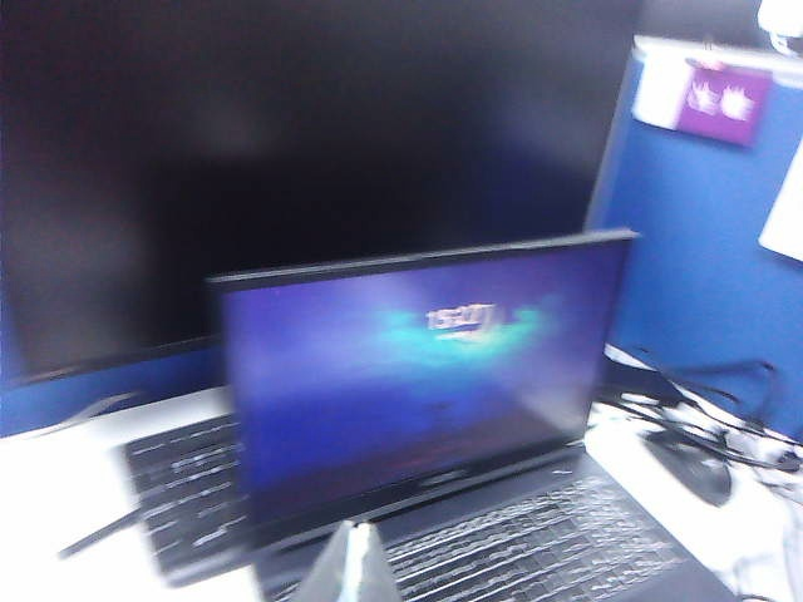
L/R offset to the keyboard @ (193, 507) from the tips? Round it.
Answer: Looks like 0.17 m left.
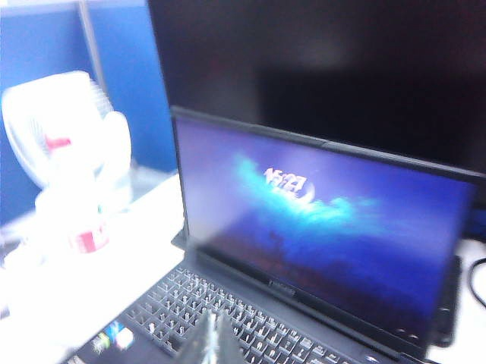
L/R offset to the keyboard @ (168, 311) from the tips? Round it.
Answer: Looks like 0.10 m left.
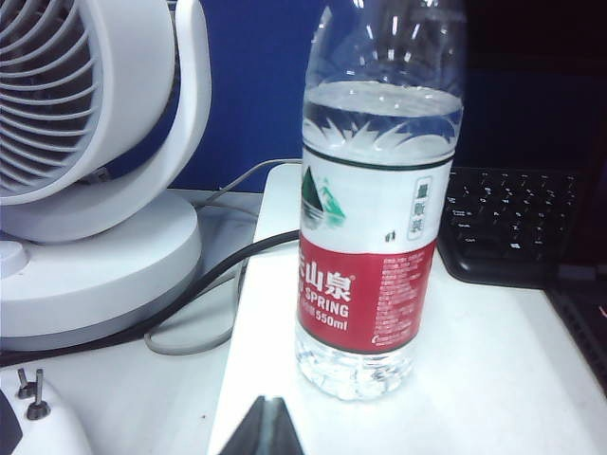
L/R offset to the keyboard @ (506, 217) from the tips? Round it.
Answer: Looks like 0.17 m right.
